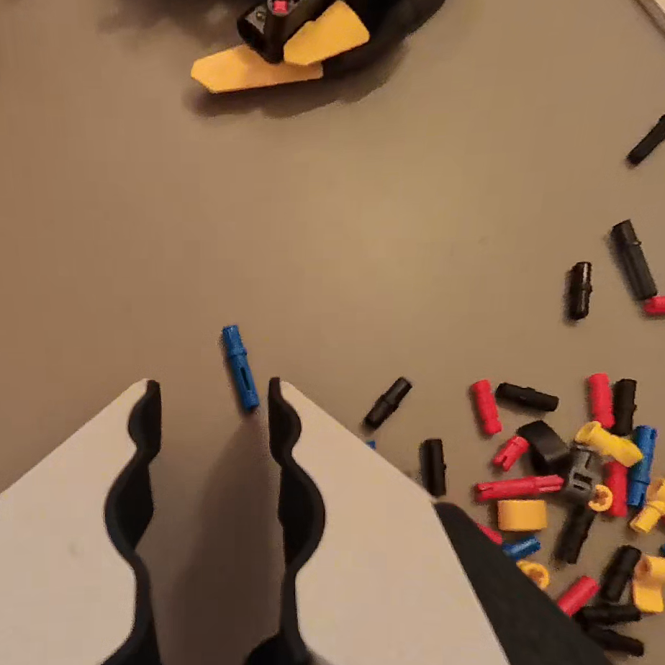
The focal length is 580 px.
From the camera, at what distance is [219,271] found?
0.173 m

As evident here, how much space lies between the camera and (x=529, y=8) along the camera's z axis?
22.2 centimetres

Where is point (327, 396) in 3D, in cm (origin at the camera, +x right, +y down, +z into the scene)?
(-0.3, 2.0, 16.9)

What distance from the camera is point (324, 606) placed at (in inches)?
2.83

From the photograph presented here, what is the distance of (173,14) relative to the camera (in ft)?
0.639

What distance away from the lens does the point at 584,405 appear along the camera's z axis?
185mm

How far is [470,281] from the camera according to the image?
0.189 metres

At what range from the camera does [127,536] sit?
9.0 cm

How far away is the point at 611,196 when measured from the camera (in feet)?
0.683

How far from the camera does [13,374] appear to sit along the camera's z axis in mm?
149
